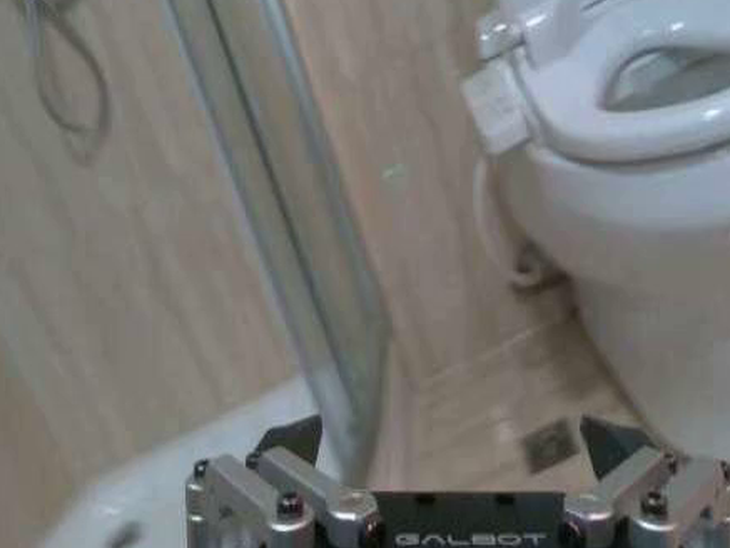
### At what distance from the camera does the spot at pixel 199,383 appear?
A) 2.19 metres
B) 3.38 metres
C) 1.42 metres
C

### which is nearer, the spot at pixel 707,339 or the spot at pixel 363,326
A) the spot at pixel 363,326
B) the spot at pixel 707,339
B

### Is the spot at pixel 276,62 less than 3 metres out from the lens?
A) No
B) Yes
B

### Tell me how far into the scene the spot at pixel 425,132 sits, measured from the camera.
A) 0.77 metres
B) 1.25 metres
B

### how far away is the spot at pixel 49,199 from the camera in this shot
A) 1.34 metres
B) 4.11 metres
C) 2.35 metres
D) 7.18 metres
A

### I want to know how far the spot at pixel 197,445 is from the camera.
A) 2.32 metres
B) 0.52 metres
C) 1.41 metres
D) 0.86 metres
C

